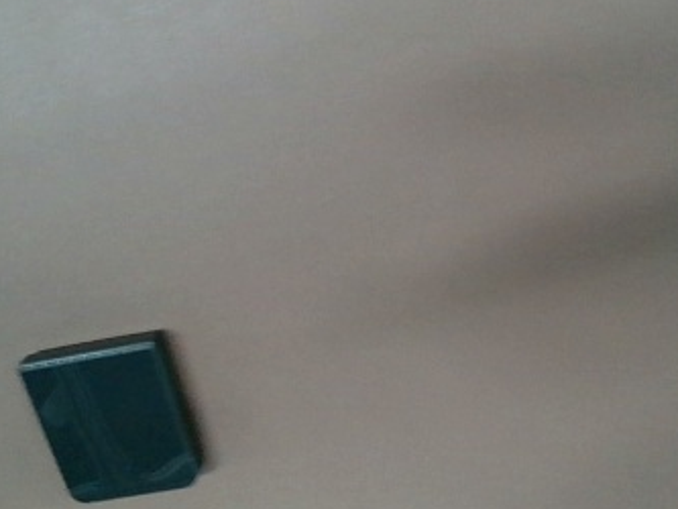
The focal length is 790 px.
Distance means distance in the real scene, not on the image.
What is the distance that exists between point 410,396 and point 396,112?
0.143 metres

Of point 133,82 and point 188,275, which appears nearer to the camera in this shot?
point 133,82

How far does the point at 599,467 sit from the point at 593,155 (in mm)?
164

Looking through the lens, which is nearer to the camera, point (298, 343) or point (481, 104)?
point (481, 104)

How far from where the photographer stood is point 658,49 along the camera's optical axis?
0.333m

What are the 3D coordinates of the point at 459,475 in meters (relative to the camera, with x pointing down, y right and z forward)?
(0.116, 0.063, 0.410)

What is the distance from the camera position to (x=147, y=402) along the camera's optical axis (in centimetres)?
39.6

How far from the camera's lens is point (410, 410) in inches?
15.77

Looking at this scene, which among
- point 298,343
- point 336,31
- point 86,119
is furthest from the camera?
point 298,343

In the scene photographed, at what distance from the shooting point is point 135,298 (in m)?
0.397

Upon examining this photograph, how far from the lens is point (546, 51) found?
339mm

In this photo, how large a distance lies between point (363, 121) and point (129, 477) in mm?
218

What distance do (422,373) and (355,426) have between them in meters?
0.046

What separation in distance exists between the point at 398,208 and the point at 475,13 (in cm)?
9.3

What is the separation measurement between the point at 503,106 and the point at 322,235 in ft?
0.337

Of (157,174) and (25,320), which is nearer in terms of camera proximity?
(157,174)

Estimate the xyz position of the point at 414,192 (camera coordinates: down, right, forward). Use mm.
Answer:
(-29, 35, 365)

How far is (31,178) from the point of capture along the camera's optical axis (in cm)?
38.4

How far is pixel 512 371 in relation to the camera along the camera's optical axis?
0.388 m

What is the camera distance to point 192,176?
37.4 cm

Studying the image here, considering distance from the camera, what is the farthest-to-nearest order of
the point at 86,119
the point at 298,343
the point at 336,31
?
the point at 298,343 → the point at 86,119 → the point at 336,31

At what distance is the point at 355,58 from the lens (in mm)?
349

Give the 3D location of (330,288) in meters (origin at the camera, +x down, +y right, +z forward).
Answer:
(0.016, -0.004, 0.385)
